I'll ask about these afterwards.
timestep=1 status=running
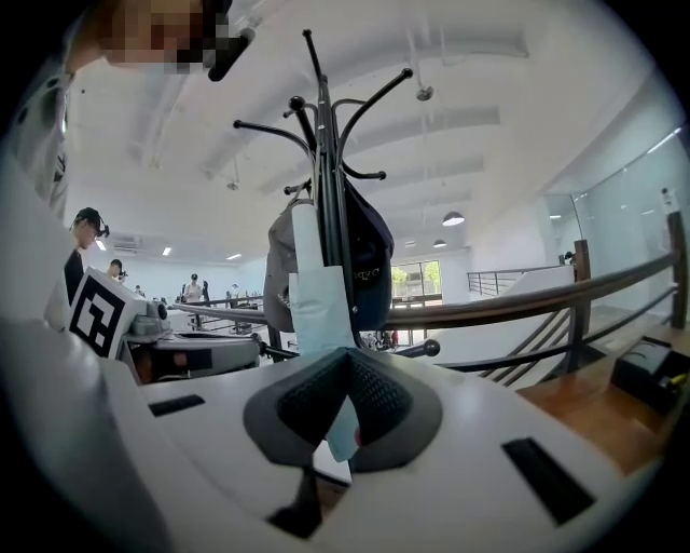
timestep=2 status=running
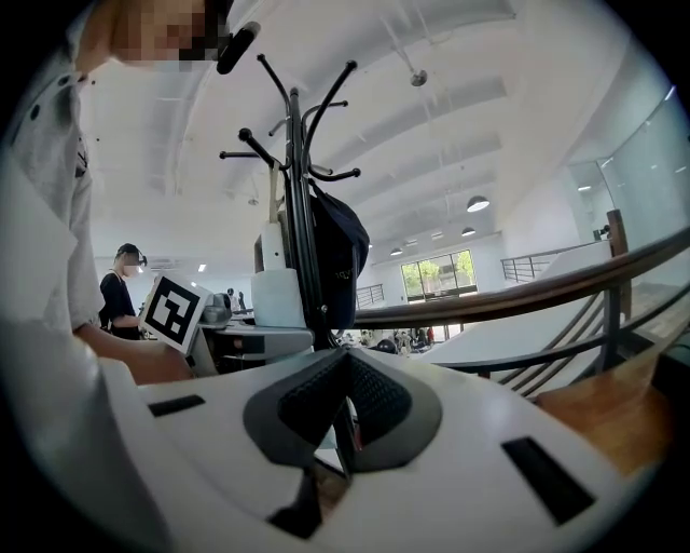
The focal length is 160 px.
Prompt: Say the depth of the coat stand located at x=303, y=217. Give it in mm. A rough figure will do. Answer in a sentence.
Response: From where the picture was taken, the coat stand located at x=303, y=217 is about 276 mm away.

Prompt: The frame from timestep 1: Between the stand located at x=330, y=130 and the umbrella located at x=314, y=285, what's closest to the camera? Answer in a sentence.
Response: Between the stand located at x=330, y=130 and the umbrella located at x=314, y=285, the one more in the foreground is the umbrella.

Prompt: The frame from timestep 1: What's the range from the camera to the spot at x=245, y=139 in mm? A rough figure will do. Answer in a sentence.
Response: Seen from the camera, the spot at x=245, y=139 lies at a depth of 2032 mm.

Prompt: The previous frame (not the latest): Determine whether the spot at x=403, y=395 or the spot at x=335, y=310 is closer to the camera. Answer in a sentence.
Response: Of the spot at x=403, y=395 and the spot at x=335, y=310, the shallower in depth is the spot at x=403, y=395.

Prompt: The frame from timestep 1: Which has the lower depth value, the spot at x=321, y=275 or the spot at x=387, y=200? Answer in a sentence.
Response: Of the spot at x=321, y=275 and the spot at x=387, y=200, the one in front from the camera's view is the spot at x=321, y=275.

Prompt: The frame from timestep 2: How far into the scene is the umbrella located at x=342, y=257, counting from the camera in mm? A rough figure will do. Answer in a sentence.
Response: The range from the camera to the umbrella located at x=342, y=257 is 280 mm.

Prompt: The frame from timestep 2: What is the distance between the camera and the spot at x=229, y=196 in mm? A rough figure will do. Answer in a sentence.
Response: From where the picture was taken, the spot at x=229, y=196 is about 3010 mm away.

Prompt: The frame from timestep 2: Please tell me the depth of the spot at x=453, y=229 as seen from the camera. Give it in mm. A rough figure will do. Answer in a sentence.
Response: The range from the camera to the spot at x=453, y=229 is 5319 mm.

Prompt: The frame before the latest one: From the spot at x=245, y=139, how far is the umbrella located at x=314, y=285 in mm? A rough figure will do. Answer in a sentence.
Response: The Euclidean distance from the spot at x=245, y=139 to the umbrella located at x=314, y=285 measures 3408 mm.

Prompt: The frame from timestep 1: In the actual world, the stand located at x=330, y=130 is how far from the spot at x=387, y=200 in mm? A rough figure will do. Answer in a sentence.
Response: The stand located at x=330, y=130 and the spot at x=387, y=200 sit about 4732 mm from each other.

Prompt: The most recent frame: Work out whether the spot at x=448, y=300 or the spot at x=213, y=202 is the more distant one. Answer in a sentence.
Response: Checking the spot at x=448, y=300 against the spot at x=213, y=202, the farther from the camera turns out to be the spot at x=213, y=202.

